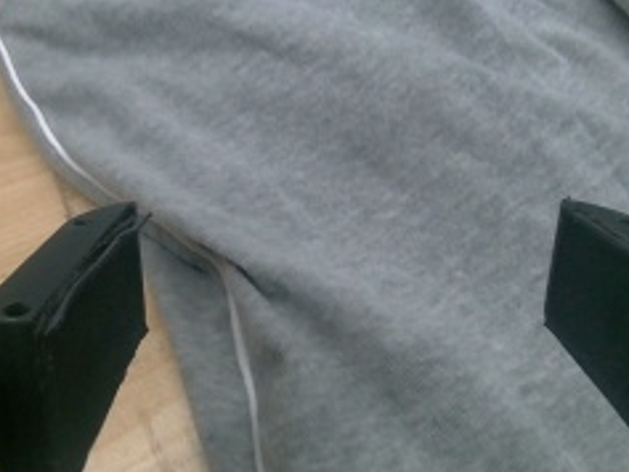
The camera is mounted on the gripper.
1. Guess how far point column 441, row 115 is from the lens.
about 16.6 centimeters
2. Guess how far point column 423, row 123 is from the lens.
about 16.7 centimeters
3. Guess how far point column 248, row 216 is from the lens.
about 16.3 centimeters
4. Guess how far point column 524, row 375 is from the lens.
about 14.6 centimeters
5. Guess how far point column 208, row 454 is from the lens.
about 14.1 centimeters
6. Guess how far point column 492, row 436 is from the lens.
about 13.6 centimeters
